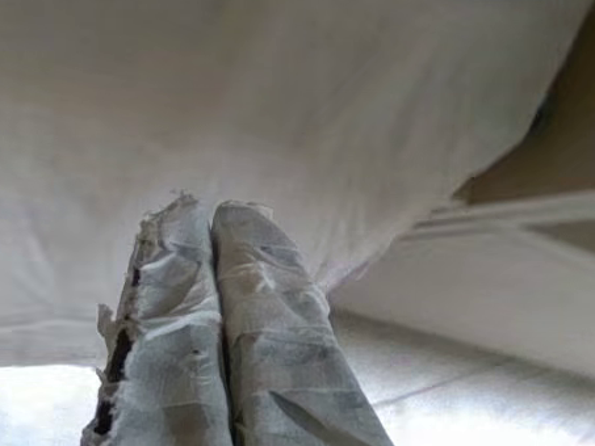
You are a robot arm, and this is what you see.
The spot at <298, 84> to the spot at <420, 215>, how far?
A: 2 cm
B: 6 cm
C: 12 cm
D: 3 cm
C: 12 cm

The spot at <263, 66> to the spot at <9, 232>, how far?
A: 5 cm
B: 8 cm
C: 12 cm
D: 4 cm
C: 12 cm

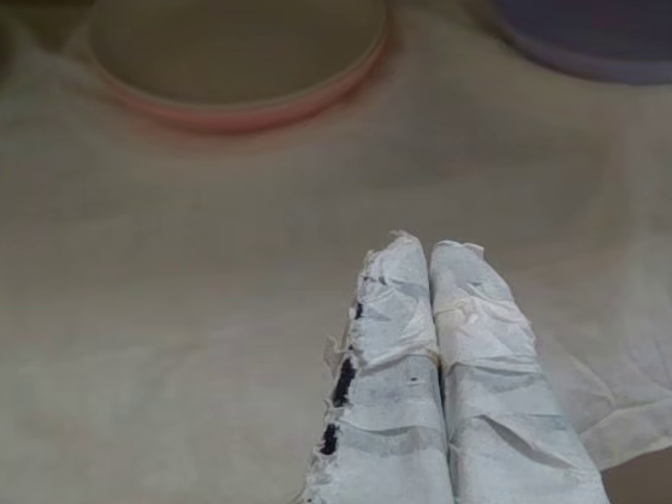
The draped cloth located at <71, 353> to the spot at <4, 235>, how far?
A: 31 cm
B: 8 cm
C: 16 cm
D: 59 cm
B: 8 cm

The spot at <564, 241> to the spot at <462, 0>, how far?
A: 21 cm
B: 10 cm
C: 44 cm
A: 21 cm

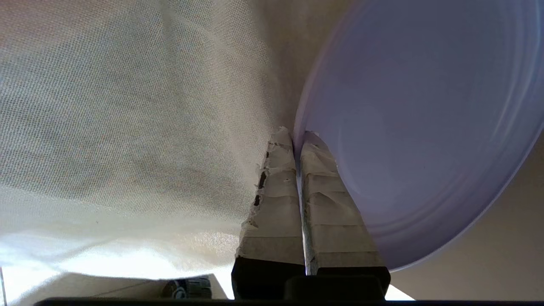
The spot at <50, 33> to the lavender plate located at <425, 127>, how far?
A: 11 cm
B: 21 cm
B: 21 cm

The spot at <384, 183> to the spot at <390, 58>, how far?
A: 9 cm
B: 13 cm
A: 9 cm

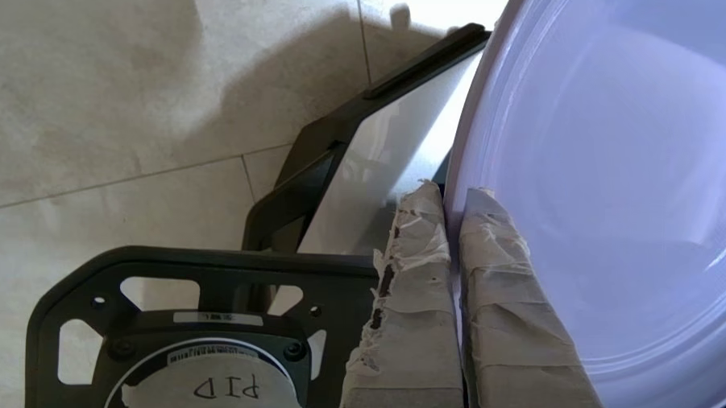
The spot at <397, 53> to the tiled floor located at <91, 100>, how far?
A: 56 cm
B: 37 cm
B: 37 cm

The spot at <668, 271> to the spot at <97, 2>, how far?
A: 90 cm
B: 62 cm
B: 62 cm

